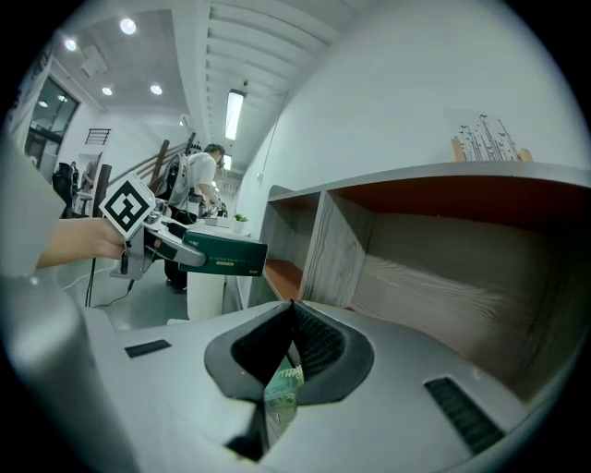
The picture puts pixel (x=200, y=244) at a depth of 8.0in.
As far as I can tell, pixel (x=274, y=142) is 47.6in from the camera.
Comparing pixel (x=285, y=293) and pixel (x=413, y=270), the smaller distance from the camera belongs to pixel (x=413, y=270).
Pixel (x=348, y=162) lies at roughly 13.4in from the camera.
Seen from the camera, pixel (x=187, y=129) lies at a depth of 145.5in.
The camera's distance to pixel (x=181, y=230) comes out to 9.4in.
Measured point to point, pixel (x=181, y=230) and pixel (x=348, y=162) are 17.0in apart.
